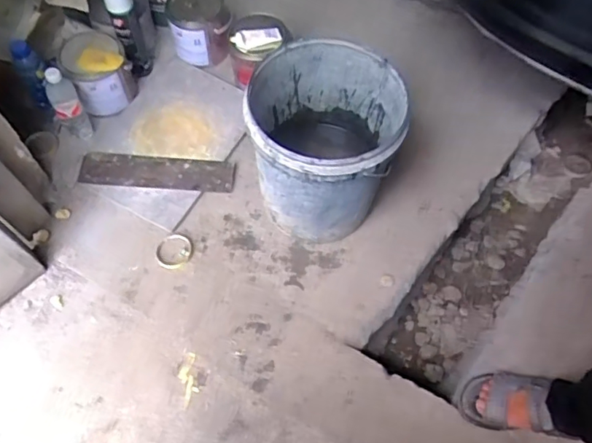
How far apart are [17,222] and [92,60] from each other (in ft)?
1.355

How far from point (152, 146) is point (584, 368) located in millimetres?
1133

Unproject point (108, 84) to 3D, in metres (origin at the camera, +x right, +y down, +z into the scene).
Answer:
(-0.458, -0.336, 1.317)

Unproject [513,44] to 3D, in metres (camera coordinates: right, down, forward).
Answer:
(0.434, -0.353, 1.059)

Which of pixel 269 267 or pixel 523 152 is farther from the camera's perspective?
pixel 523 152

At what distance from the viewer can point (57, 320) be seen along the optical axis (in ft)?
3.959

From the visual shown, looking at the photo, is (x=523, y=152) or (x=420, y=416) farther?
(x=523, y=152)

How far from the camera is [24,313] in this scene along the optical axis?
1220mm

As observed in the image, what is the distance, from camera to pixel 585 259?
4.168 feet

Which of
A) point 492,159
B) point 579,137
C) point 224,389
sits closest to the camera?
point 224,389

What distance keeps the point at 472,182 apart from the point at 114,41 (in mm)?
993

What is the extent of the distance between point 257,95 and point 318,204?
25.2 cm

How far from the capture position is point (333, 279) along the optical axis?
123.2 centimetres

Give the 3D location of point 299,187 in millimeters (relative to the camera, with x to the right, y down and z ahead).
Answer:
(6, -65, 1033)

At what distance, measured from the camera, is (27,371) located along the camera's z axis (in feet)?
3.904

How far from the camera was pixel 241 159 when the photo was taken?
134.6 cm

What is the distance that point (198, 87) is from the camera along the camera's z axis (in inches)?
58.49

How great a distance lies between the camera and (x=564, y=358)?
119.0 centimetres

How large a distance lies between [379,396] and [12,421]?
2.540 ft

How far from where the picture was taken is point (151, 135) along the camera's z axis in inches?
53.56

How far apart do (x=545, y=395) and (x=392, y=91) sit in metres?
0.654

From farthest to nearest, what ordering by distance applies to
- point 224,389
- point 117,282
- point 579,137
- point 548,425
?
point 579,137 > point 117,282 > point 224,389 > point 548,425

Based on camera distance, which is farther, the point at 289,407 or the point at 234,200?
the point at 234,200
